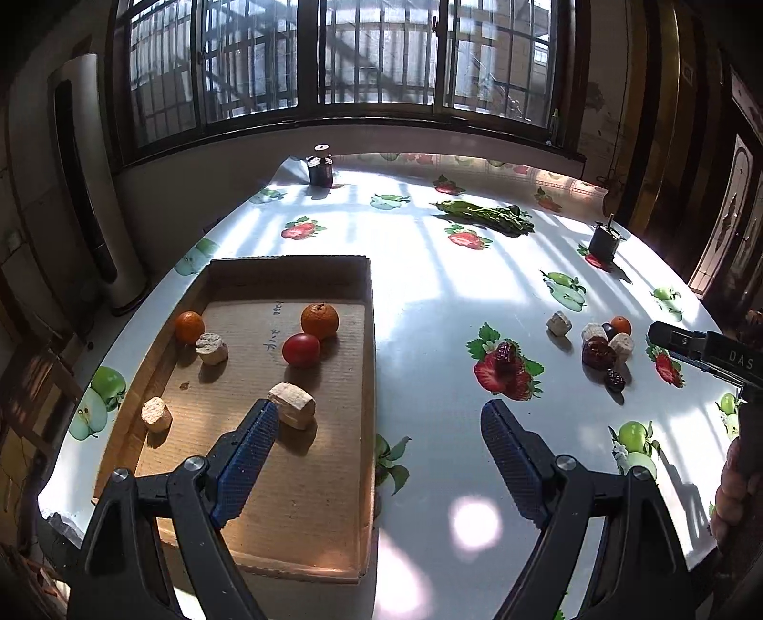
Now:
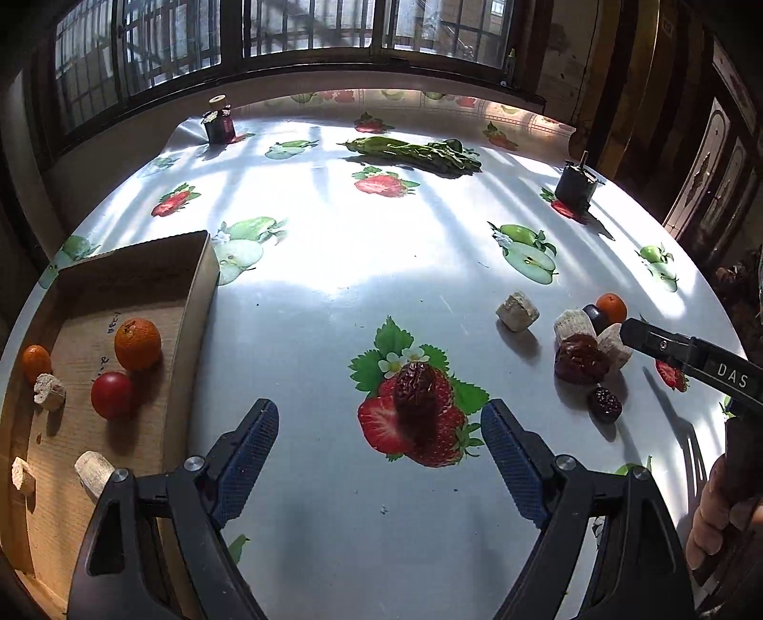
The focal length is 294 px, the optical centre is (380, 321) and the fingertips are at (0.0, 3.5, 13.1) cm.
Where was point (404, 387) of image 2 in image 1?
[501, 353]
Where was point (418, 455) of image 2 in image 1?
[507, 393]
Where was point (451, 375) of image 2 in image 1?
[522, 355]
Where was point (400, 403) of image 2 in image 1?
[498, 364]
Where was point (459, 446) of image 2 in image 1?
[529, 391]
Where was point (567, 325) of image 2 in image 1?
[588, 331]
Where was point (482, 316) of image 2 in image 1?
[538, 326]
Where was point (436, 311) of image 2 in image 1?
[511, 321]
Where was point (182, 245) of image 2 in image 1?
[345, 263]
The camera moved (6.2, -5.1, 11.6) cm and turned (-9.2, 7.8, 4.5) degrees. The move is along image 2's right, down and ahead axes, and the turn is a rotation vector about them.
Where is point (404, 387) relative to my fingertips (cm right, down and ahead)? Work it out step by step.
Same point in image 1: (501, 353)
Lens distortion: small
With the camera's turn undone = (501, 353) rotated by (9.2, -7.8, -4.5) degrees = (456, 298)
Shift in y = 298 − 387 = -89 px
Pixels from centre = 298 − 321 = -23 px
Depth = (focal length × move down − pixels from centre × move ahead) / shift = (294 × (-5.1) − (-23) × 11.6) / (-89) = (-1499.4 − (-266.8)) / (-89) = -1232.6 / (-89) = 13.8 cm
Right of the camera = (x − centre x) × depth / focal length = (404 − 380) × 13.8 / 294 = 1.1 cm
Down from the camera = (y − centre y) × depth / focal length = (387 − 321) × 13.8 / 294 = 3.1 cm
From the fingertips = (right, down, depth) − fingertips = (1.1, 3.1, 13.8) − (0.0, 3.5, 13.1) = (1.1, -0.4, 0.7) cm
If I closed now, would that point be between the fingertips? maybe
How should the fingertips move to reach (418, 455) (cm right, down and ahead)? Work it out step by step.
Same point in image 1: (507, 393)
Lens distortion: small
With the camera's turn undone = (507, 393) rotated by (9.2, -7.8, -4.5) degrees = (463, 334)
Shift in y = 334 − 455 = -121 px
Pixels from centre = 334 − 321 = 13 px
Depth = (focal length × move down − pixels from centre × move ahead) / shift = (294 × (-5.1) − 13 × 11.6) / (-121) = (-1499.4 − 150.8) / (-121) = -1650.2 / (-121) = 13.6 cm
Right of the camera ≈ 1.9 cm
Down from the camera ≈ 6.8 cm
From the fingertips = (right, down, depth) − fingertips = (1.9, 6.8, 13.6) − (0.0, 3.5, 13.1) = (1.9, 3.3, 0.5) cm
If I closed now, would that point be between the fingertips? no
